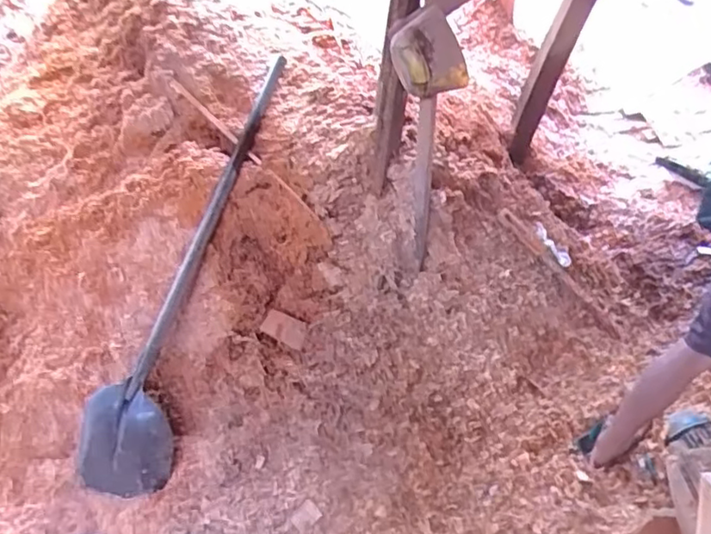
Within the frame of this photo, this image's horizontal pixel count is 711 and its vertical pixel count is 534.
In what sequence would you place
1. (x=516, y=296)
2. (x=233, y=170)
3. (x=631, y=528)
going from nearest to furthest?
(x=631, y=528) → (x=233, y=170) → (x=516, y=296)

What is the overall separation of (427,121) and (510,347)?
770 mm

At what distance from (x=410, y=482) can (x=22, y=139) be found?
160.9cm

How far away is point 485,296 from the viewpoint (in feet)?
6.30

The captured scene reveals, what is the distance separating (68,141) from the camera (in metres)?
1.97

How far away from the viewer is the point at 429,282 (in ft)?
6.02

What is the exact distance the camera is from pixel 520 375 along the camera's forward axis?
186.7 cm

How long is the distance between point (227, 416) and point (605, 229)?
1.91 metres

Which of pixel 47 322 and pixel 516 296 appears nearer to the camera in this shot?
pixel 47 322

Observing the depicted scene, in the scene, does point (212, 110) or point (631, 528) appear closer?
point (631, 528)

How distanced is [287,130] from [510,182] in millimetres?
886

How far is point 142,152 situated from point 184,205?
0.22m

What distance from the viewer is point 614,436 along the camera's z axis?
170.8 centimetres

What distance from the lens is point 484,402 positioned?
5.755ft

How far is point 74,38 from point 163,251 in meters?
0.88

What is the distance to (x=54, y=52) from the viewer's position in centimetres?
210.2

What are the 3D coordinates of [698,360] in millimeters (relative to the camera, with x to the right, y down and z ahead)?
(878, 239, 1562)

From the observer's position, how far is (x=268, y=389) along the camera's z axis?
1675mm

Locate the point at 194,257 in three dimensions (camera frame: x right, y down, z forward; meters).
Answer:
(-0.457, -0.028, 1.729)

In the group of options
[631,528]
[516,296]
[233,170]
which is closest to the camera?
[631,528]

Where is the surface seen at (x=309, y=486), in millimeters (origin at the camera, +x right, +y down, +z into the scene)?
(-118, 560, 1561)

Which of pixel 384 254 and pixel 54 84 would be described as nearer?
pixel 384 254

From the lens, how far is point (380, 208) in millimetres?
1762
